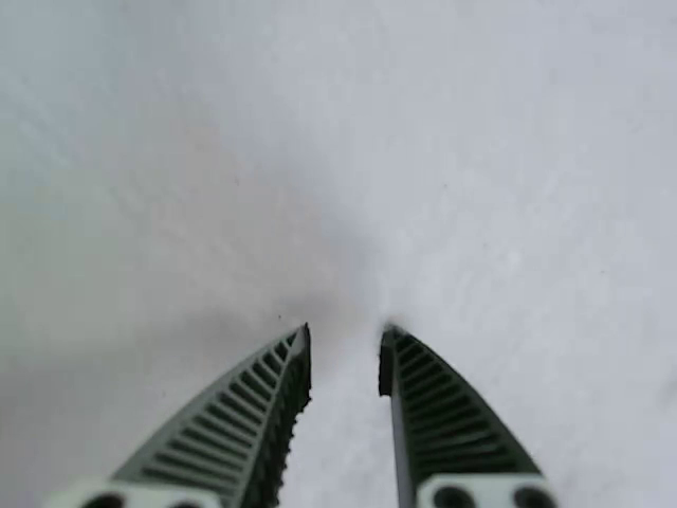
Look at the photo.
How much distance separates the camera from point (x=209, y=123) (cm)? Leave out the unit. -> 14
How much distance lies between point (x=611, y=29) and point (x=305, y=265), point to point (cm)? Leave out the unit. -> 12
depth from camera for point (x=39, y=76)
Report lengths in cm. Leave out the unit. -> 14
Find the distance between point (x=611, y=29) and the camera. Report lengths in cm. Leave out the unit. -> 15
